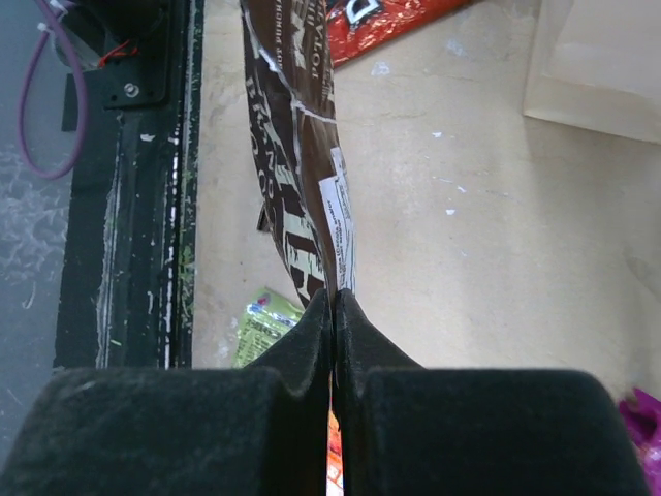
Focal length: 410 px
1. Say the depth of the point at (45, 177).
Options: 400 mm | 202 mm | 284 mm
400 mm
2. I need to know which of the point at (592, 287) and the point at (213, 460) is farther from the camera.
Options: the point at (592, 287) | the point at (213, 460)
the point at (592, 287)
3. How far off is the point at (585, 321) from whoever took this picture?
Options: 220 mm | 445 mm | 313 mm | 155 mm
313 mm
4. Can you tell how far the point at (327, 202) is from the camera?
Options: 141 mm | 636 mm | 1352 mm | 300 mm
141 mm
